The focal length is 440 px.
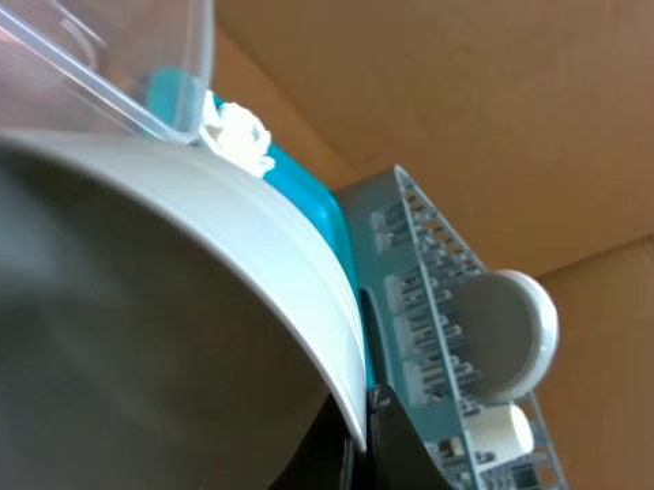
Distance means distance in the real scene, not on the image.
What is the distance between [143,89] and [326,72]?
0.353m

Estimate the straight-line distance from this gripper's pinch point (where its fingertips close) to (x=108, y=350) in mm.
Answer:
78

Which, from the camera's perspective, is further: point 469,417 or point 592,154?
point 592,154

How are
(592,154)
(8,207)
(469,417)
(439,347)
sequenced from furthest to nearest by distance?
1. (592,154)
2. (469,417)
3. (439,347)
4. (8,207)

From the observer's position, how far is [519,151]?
767 mm

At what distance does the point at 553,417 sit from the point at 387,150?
775 mm

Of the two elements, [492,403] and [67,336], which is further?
[492,403]

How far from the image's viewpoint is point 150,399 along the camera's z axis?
133 mm

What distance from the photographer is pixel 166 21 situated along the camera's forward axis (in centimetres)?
32.6

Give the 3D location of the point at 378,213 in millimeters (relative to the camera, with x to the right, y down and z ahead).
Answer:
(68, -42, 582)

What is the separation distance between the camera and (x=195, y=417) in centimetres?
13.2

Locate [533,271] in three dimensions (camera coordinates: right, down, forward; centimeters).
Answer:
(53.6, 6.9, 110.7)

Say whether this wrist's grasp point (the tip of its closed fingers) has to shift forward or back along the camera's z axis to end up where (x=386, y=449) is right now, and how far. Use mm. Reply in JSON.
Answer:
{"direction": "back", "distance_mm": 32}

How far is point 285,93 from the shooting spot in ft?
2.118

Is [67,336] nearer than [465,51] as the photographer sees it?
Yes

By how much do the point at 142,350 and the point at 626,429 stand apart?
1.135m

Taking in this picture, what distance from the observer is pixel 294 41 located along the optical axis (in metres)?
0.585

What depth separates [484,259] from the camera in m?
1.044

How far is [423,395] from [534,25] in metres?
0.509

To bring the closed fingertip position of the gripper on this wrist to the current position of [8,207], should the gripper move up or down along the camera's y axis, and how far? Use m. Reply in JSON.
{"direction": "up", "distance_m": 0.043}

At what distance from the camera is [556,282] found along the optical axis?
114.3cm

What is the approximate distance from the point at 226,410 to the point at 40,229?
0.224ft

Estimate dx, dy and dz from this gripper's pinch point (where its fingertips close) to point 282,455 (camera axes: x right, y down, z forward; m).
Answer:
(-0.019, 0.023, 0.026)

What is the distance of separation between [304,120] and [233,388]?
0.586m

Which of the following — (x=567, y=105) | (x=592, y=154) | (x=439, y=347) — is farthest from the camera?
(x=592, y=154)

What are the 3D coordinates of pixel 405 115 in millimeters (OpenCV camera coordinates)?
(124, -205, 690)

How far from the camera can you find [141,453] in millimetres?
131
